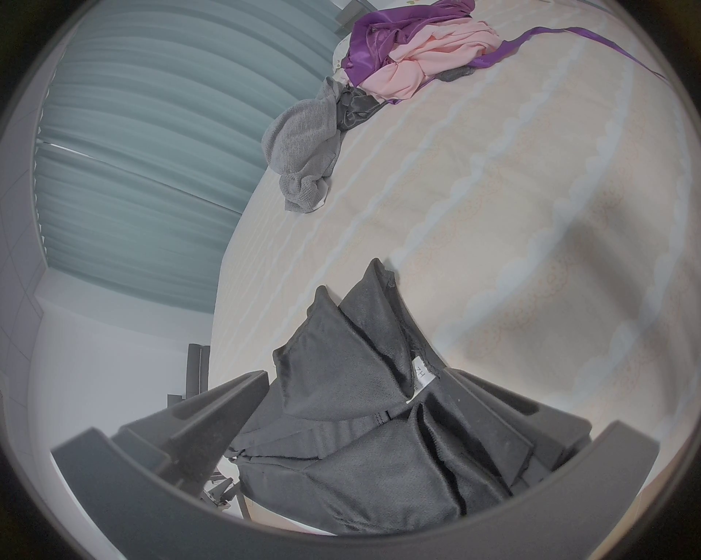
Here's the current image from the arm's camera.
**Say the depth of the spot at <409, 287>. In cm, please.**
15.0 cm.

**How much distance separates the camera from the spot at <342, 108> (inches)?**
11.3 in.

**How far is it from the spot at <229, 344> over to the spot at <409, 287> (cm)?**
63.2 cm.

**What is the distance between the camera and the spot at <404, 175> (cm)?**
18.1 cm.

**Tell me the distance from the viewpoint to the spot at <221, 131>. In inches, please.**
35.7 in.

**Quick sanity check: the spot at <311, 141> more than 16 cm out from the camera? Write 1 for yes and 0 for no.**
1

